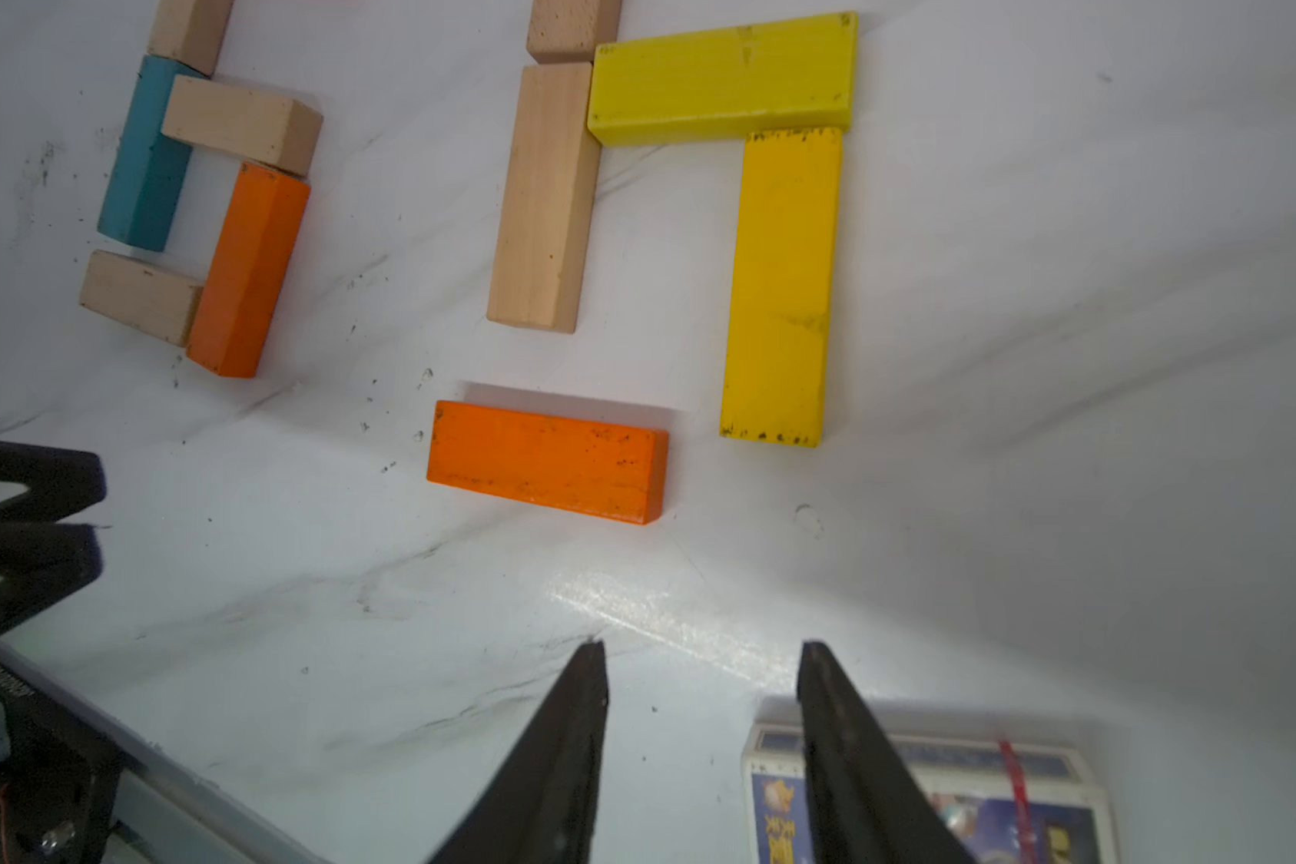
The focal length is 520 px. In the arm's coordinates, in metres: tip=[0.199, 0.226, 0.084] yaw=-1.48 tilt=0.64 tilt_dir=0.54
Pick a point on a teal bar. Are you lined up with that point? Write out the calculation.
Teal bar: pixel (145, 153)
Spot straight below the gripper: (772, 579)
Gap right in the picture ≈ -0.307 m
Gap up in the picture ≈ 0.173 m
Picture right, in the arm's axes = (cos(yaw), sin(yaw)) = (cos(-1.48), sin(-1.48)) = (0.091, -0.996)
Picture up, in the arm's axes = (-sin(yaw), cos(yaw)) = (0.996, 0.091)
Move = gap right × picture right + gap up × picture up = -0.307 × (0.091, -0.996) + 0.173 × (0.996, 0.091) = (0.144, 0.322) m
Target = tip + move = (0.199, 0.226) + (0.144, 0.322) = (0.343, 0.548) m
Length of the move = √(0.144² + 0.322²) = 0.353 m
Lined up (within 0.02 m)? 0.353 ≥ 0.02, so no
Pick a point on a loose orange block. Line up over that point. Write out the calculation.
Loose orange block: pixel (548, 461)
Spot straight below the gripper: (772, 579)
Gap right in the picture ≈ -0.073 m
Gap up in the picture ≈ 0.035 m
Picture right, in the arm's axes = (cos(yaw), sin(yaw)) = (cos(-1.48), sin(-1.48)) = (0.091, -0.996)
Picture up, in the arm's axes = (-sin(yaw), cos(yaw)) = (0.996, 0.091)
Move = gap right × picture right + gap up × picture up = -0.073 × (0.091, -0.996) + 0.035 × (0.996, 0.091) = (0.028, 0.076) m
Target = tip + move = (0.199, 0.226) + (0.028, 0.076) = (0.227, 0.302) m
Length of the move = √(0.028² + 0.076²) = 0.081 m
Lined up before moving (within 0.02 m)? 0.081 ≥ 0.02, so no
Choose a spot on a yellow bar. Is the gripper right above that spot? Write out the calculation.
Yellow bar: pixel (724, 77)
Spot straight below the gripper: (772, 579)
Gap right in the picture ≈ -0.010 m
Gap up in the picture ≈ 0.151 m
Picture right, in the arm's axes = (cos(yaw), sin(yaw)) = (cos(-1.48), sin(-1.48)) = (0.091, -0.996)
Picture up, in the arm's axes = (-sin(yaw), cos(yaw)) = (0.996, 0.091)
Move = gap right × picture right + gap up × picture up = -0.010 × (0.091, -0.996) + 0.151 × (0.996, 0.091) = (0.149, 0.024) m
Target = tip + move = (0.199, 0.226) + (0.149, 0.024) = (0.348, 0.250) m
Length of the move = √(0.149² + 0.024²) = 0.151 m
Lined up (within 0.02 m)? 0.151 ≥ 0.02, so no
